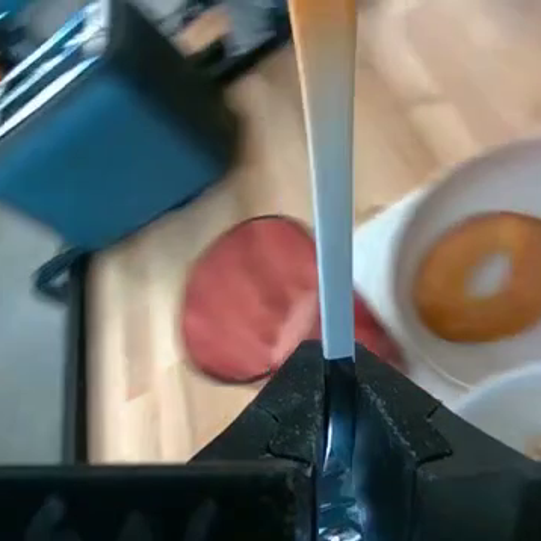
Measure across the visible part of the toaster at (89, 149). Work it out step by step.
Real size ≈ 23.7 cm
Edge pixels: (23, 214), (183, 58)
Size in the image = √((183 − 23)² + (214 − 58)²) = 223 px
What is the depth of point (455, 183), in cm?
37.1
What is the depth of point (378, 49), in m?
0.499
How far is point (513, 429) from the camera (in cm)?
26.8
